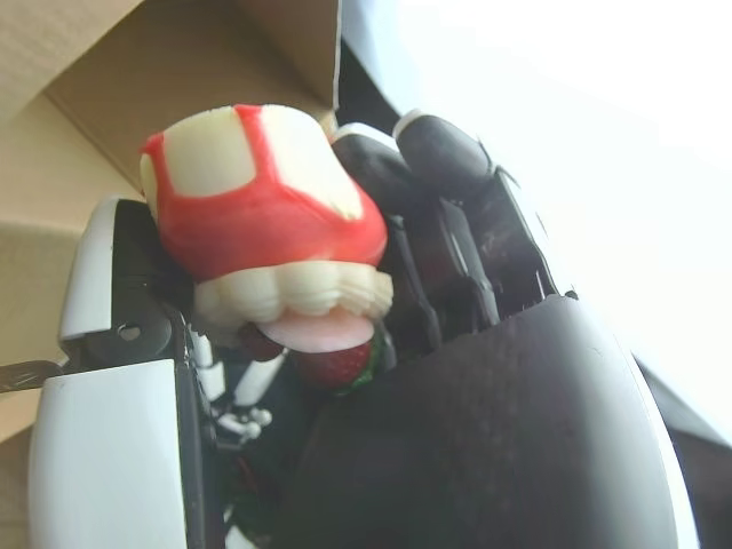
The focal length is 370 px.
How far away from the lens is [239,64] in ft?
0.864

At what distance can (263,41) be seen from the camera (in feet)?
0.873

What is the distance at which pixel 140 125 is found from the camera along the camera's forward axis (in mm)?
248

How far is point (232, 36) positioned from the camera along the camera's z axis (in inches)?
10.38

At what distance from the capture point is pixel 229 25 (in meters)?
0.264

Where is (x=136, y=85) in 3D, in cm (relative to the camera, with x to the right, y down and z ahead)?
(-17.1, -13.9, 24.9)

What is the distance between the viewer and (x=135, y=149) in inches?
9.66

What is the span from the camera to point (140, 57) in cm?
25.1

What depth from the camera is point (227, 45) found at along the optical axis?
263 mm

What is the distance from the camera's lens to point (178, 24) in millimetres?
258
